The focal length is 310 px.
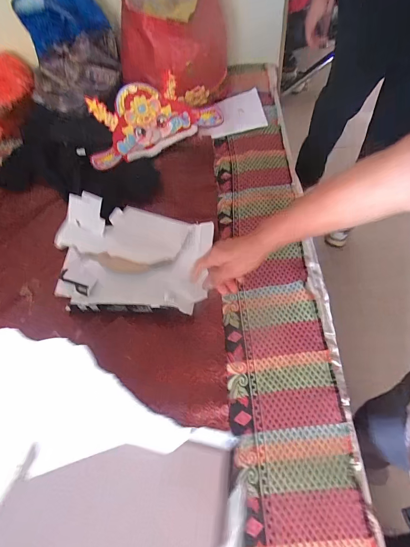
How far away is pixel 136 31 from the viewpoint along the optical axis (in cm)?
87.4

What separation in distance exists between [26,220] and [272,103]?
85.1cm

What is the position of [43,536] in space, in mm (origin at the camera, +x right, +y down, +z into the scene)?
(-97, 157, 186)

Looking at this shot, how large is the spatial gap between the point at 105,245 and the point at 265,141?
23.06 inches

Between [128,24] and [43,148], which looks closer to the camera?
[128,24]

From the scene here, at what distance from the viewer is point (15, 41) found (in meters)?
1.30

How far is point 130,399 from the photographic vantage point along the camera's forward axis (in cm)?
31.6

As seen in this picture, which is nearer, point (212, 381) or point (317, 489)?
point (317, 489)

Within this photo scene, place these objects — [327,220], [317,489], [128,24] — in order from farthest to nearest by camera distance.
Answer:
1. [128,24]
2. [317,489]
3. [327,220]

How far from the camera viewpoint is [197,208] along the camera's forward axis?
85.9 cm

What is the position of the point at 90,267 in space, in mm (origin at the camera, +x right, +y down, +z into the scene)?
(-296, -14, 799)

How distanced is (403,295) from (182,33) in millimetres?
1176

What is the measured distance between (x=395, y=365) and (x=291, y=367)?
0.77m

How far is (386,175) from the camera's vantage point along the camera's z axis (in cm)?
33.5

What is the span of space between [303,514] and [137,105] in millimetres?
1075

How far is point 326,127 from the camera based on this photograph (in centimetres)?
131.3

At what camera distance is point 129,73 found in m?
1.06

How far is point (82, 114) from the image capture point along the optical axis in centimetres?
100.3

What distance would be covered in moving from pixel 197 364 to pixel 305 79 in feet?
5.82

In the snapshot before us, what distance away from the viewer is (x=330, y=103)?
3.959ft

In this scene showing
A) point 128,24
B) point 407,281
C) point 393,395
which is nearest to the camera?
point 393,395

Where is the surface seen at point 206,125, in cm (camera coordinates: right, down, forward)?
(0.6, -47.7, 100.4)

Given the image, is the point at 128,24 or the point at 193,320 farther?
the point at 128,24
